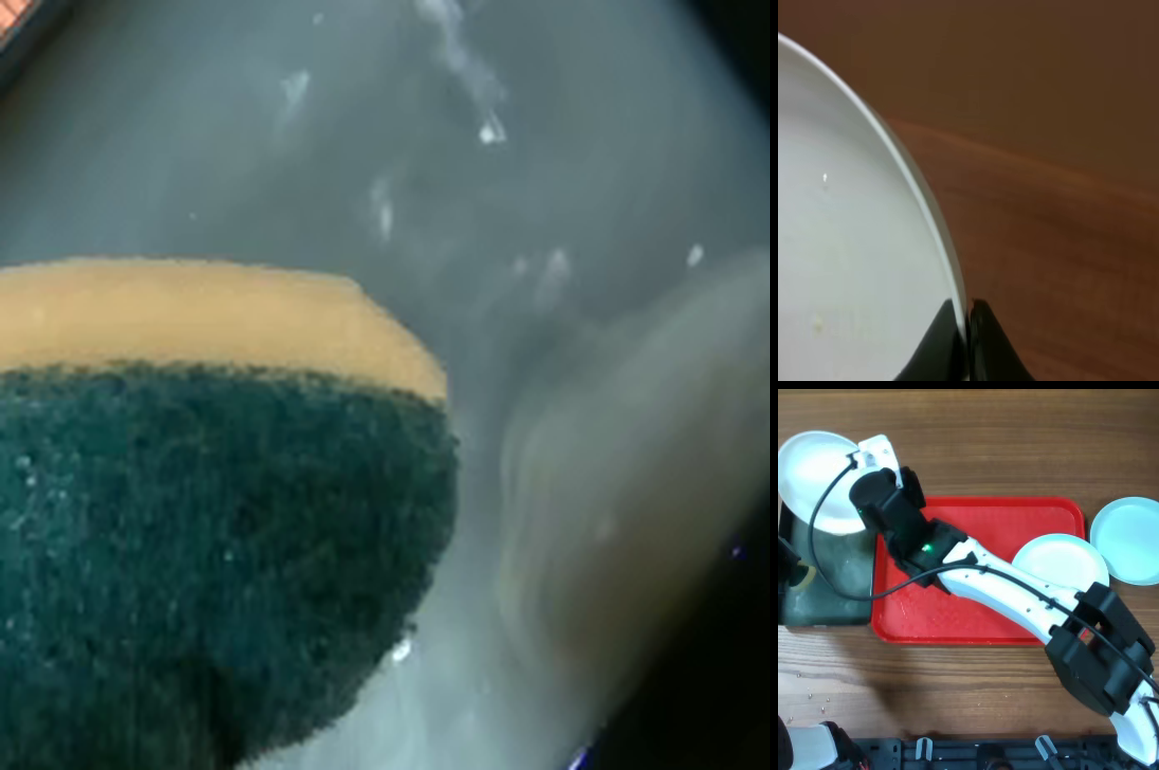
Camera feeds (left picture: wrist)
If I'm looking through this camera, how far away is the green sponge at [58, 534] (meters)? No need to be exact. 0.07 meters
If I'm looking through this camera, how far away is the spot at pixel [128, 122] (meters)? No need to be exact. 0.16 meters
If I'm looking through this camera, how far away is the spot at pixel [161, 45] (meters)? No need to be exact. 0.17 meters
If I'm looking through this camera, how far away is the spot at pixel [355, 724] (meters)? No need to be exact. 0.20 meters
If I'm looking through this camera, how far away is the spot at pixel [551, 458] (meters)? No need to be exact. 0.22 meters
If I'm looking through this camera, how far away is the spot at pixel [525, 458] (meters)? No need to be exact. 0.22 meters
